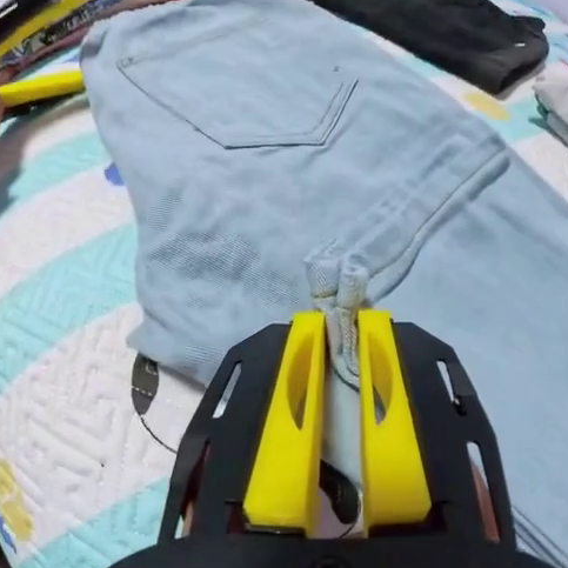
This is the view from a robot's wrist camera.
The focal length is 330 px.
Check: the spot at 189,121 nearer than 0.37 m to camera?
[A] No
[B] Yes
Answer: [B]
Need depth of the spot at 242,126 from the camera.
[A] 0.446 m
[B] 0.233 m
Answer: [B]
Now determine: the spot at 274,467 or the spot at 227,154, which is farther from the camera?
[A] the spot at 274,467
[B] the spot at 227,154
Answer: [B]
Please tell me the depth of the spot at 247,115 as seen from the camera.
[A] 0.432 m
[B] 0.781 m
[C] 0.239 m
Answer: [C]
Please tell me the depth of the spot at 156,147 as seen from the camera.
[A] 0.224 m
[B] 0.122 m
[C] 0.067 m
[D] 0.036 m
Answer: [A]
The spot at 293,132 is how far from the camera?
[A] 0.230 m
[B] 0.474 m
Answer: [A]
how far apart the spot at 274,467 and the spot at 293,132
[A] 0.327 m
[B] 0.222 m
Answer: [B]
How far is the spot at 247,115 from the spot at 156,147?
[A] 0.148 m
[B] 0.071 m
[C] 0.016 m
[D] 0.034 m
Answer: [B]
